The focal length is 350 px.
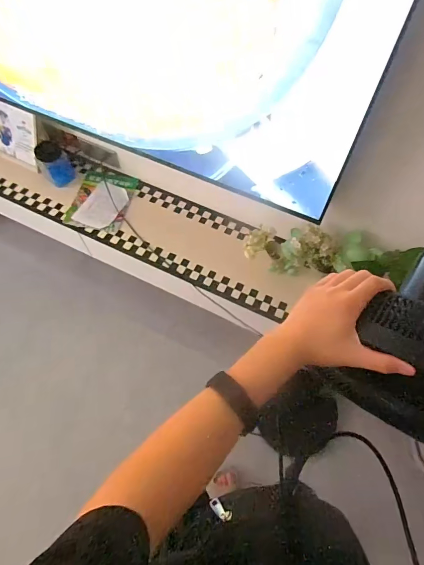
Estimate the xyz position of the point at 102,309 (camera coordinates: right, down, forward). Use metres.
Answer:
(-0.503, 0.120, 1.647)

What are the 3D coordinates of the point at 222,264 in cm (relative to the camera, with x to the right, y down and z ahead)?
(4.1, -6.8, 126.0)

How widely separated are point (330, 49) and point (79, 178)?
1096 mm

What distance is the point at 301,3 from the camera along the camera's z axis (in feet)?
1.840

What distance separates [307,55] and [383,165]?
0.526 m

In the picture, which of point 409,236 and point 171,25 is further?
point 409,236

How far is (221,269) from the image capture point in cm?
125.3

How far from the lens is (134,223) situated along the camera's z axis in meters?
1.317

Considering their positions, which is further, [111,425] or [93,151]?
[111,425]

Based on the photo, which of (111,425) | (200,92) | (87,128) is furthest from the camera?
(111,425)

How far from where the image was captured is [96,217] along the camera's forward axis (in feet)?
4.403

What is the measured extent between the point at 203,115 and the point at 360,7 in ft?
1.495

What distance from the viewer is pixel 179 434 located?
35.4cm

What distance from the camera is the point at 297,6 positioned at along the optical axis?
0.566 m

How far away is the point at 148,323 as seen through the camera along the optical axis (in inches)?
69.09

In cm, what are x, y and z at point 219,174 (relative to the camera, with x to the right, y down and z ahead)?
(2.3, -32.5, 102.5)

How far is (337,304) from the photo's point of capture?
38.7 centimetres

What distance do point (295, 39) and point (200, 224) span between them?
79.0cm

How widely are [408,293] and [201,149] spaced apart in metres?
0.689

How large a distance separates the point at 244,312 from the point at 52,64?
37.82 inches

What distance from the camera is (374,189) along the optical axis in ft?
3.483

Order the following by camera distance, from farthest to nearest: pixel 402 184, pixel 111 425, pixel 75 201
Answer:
pixel 111 425 → pixel 75 201 → pixel 402 184

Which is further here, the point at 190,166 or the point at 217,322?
the point at 217,322
